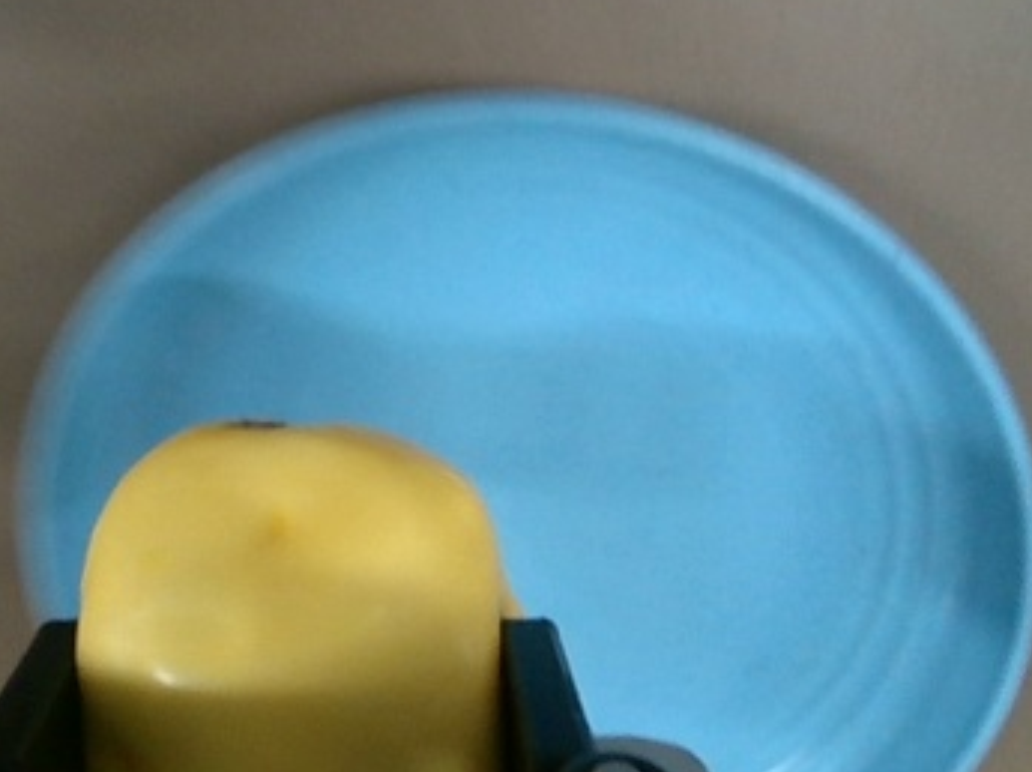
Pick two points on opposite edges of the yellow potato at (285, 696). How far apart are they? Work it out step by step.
Real size ≈ 4.8 cm
Edges: (85, 701), (498, 691)
Size in pixels = sqrt((498 - 85)^2 + (701 - 691)^2) = 413 px
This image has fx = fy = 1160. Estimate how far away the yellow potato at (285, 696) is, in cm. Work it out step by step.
Depth = focal length * real size / size in pixels = 1160 * 4.8 / 413 = 13.5 cm
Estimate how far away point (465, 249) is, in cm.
22.5
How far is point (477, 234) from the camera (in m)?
0.224
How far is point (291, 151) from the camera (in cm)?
22.0
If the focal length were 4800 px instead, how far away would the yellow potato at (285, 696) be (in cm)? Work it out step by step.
Depth = focal length * real size / size in pixels = 4800 * 4.8 / 413 = 55.8 cm
